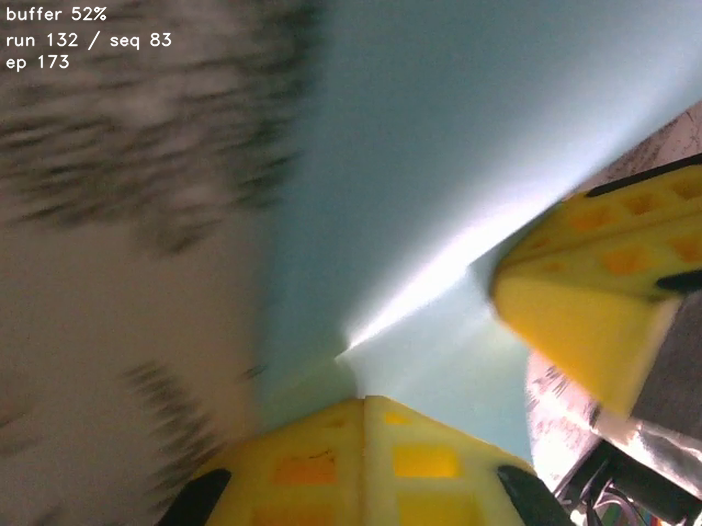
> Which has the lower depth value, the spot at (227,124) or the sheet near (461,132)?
the spot at (227,124)
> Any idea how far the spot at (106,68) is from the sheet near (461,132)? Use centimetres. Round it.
about 6 cm
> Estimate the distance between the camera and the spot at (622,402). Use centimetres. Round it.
about 9 cm
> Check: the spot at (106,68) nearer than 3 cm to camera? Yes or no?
no
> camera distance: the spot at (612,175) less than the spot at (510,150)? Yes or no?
no
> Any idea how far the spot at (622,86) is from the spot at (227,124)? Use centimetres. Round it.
about 12 cm
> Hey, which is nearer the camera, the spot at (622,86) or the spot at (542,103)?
the spot at (542,103)
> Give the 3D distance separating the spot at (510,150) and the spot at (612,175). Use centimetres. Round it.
about 7 cm
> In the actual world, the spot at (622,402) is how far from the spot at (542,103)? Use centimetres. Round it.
about 7 cm
